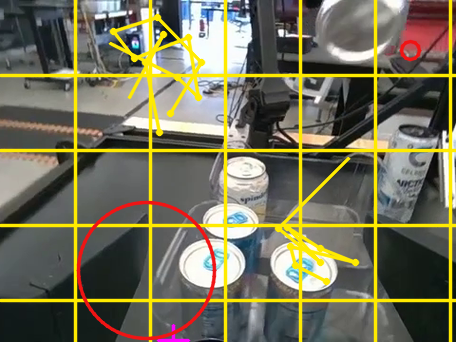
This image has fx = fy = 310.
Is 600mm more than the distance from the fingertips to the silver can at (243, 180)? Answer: yep
